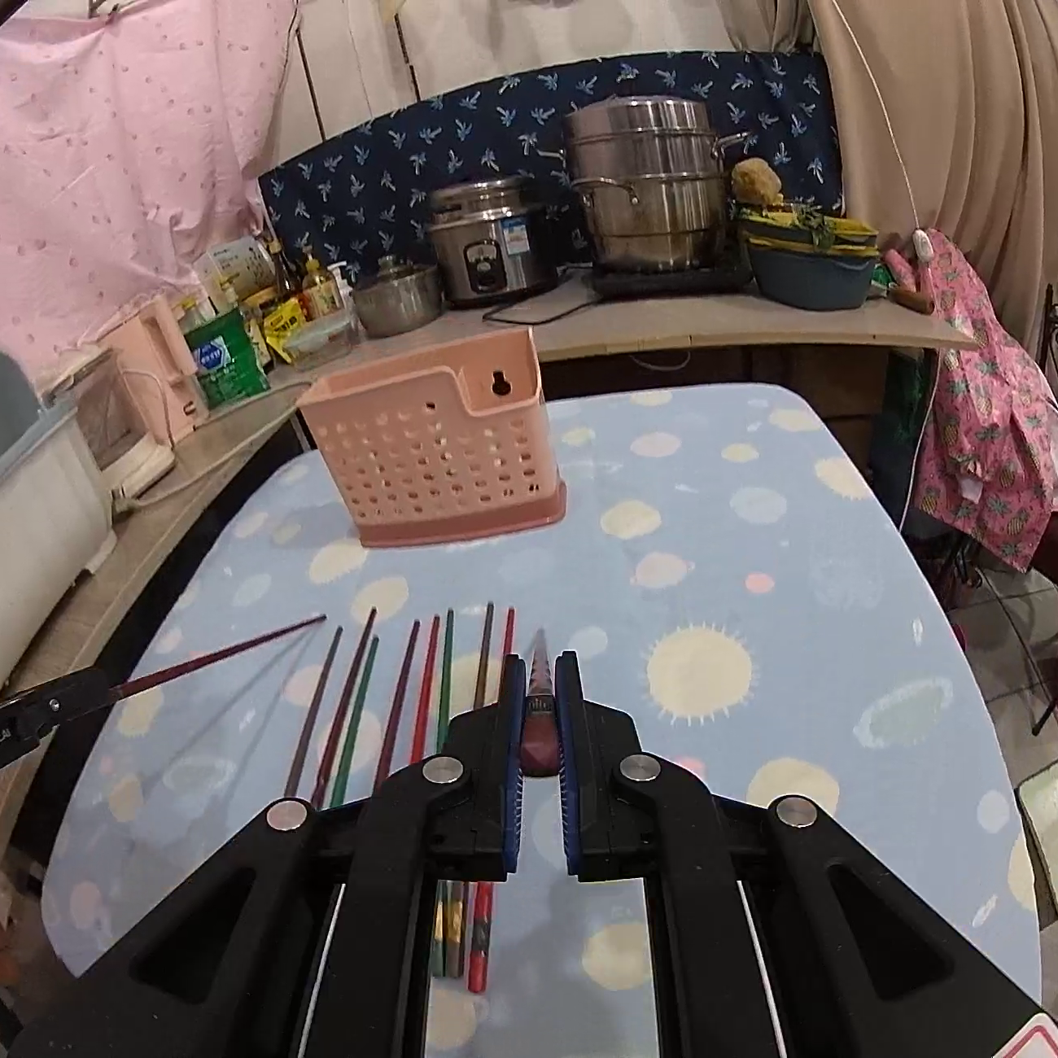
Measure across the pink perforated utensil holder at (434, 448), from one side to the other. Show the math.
True size ~ 15.9 cm
Edge pixels: (412, 352), (452, 542)
Size in pixels = sqrt((452 - 412)**2 + (542 - 352)**2) = 194 px
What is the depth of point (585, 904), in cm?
18.8
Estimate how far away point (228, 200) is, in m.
0.834
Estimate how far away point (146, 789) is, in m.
0.262
